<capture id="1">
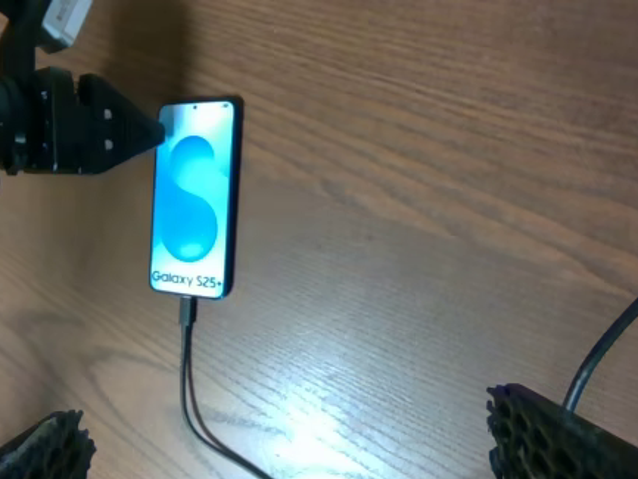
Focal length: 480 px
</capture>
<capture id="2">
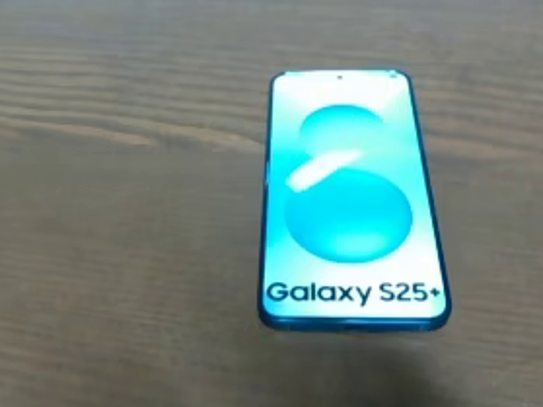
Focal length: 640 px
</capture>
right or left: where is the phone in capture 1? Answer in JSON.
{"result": "left"}
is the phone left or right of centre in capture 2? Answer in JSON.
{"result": "right"}
